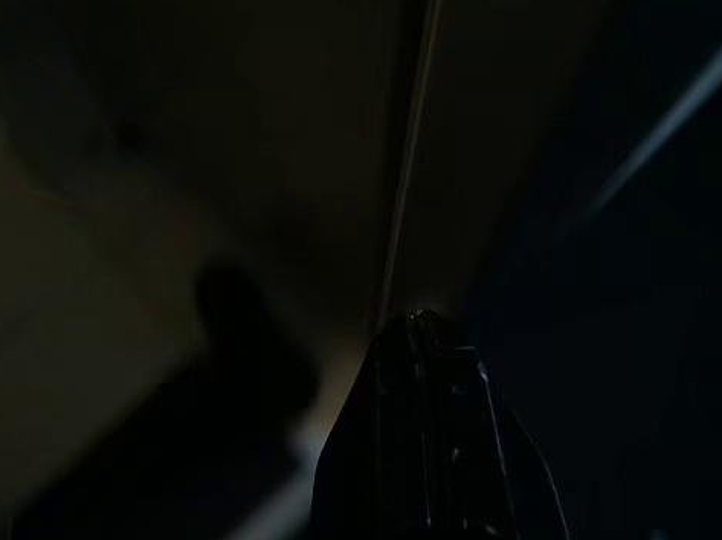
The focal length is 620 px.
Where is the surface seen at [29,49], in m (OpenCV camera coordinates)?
(-0.430, -0.287, 0.794)

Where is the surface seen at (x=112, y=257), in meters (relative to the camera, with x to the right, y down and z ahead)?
(-0.323, -0.017, 0.804)

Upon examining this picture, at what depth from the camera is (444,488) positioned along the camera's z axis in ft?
0.225

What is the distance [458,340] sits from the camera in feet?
0.292

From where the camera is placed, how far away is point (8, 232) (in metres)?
0.811

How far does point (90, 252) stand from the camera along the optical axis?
0.807 meters

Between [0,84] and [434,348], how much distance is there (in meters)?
0.876

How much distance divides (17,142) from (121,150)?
0.151m

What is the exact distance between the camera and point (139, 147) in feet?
2.470

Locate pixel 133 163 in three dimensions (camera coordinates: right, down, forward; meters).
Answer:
(-0.303, -0.142, 0.823)

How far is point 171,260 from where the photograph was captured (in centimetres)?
79.3

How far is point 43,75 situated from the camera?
0.773 m

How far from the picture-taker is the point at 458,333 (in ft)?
0.300

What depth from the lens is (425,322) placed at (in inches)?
3.70
